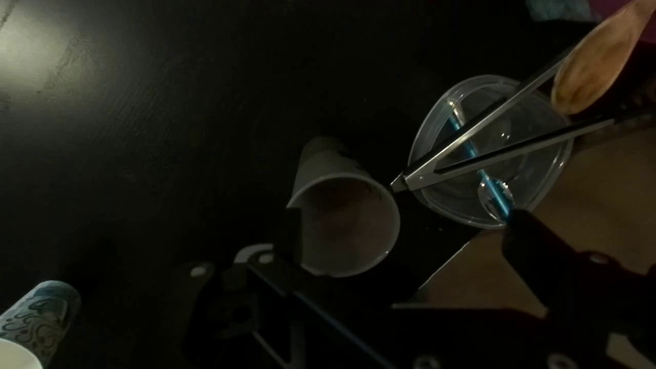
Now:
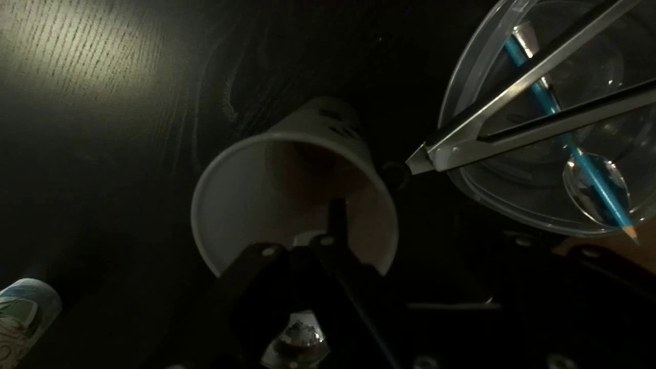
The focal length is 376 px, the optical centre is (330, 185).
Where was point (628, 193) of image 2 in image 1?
[514, 202]
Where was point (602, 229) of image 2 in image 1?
[500, 224]
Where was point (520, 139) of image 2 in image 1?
[457, 172]
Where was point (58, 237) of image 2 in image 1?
[88, 243]
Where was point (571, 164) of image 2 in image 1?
[482, 184]
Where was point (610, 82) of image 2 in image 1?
[503, 134]
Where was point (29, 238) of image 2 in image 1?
[60, 244]
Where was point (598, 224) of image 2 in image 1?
[498, 220]
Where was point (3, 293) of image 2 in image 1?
[35, 293]
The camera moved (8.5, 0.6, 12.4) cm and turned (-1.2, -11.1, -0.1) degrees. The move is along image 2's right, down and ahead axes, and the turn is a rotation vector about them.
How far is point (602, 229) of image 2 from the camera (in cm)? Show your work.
In image 1: (500, 224)
Lens distortion: small
Without the rotation = (500, 224) rotated by (1.2, 11.1, 0.1) degrees = (597, 221)
Parallax in y = 221 - 229 = -8 px, too small to triangulate
Depth by eye ≈ 26.6 cm
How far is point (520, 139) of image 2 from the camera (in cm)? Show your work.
In image 1: (457, 172)
Lens distortion: small
Without the rotation = (457, 172) rotated by (1.2, 11.1, 0.1) degrees = (545, 163)
Parallax in x = 545 - 520 = 25 px
Pixels from centre = 545 - 330 = 215 px
Depth = (focal length * move right - pixels from centre * move ahead) / parallax = (376 * 8.5 - 215 * 12.4) / 25 = (3196 - 2666) / 25 = 530 / 25 = 21.2 cm
